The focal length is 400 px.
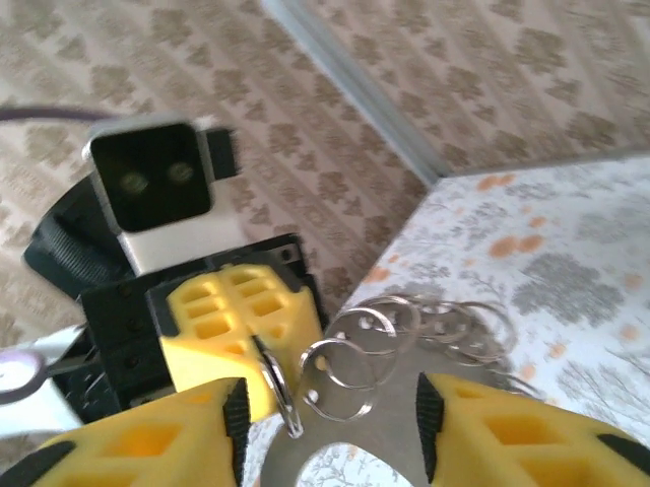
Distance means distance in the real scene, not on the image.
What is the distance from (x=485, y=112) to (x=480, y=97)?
2.8 cm

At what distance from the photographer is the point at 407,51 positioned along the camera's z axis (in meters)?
0.652

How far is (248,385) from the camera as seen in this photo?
0.359 ft

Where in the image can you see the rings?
(350, 380)

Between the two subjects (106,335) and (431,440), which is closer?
(431,440)

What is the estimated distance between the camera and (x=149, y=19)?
670 millimetres

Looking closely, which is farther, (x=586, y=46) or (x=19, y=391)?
(x=586, y=46)

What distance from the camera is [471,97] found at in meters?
0.642

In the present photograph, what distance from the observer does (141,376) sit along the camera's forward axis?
16.9 centimetres

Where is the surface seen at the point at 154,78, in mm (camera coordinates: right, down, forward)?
(-300, -285, 681)

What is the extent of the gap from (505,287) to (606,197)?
6.30 inches

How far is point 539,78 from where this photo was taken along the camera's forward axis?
20.82 inches

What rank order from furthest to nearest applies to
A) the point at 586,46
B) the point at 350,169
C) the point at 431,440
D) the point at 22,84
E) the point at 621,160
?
the point at 350,169
the point at 22,84
the point at 621,160
the point at 586,46
the point at 431,440

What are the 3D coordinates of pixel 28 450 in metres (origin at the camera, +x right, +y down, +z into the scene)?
(-0.504, 0.350, 0.661)

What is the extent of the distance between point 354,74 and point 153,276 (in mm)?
719

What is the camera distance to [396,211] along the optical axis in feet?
2.865

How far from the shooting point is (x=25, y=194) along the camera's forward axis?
0.628m

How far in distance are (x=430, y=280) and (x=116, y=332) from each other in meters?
0.523
